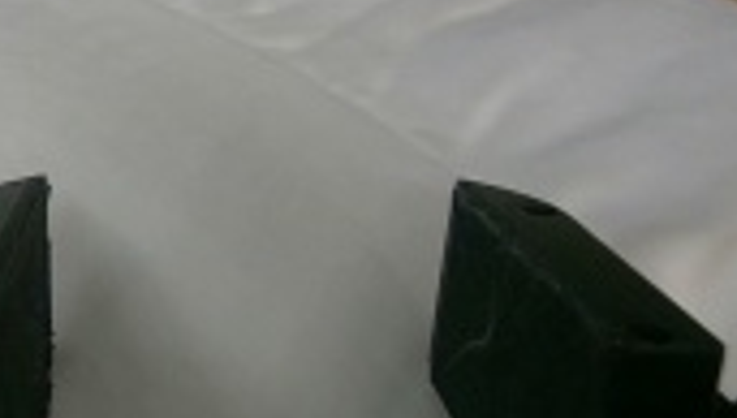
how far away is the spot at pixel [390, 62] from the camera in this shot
I'd estimate 21.3 cm.
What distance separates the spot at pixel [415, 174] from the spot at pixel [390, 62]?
Roughly 3.3 cm.
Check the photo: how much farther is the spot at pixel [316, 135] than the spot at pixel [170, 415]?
My estimate is 3.8 cm.
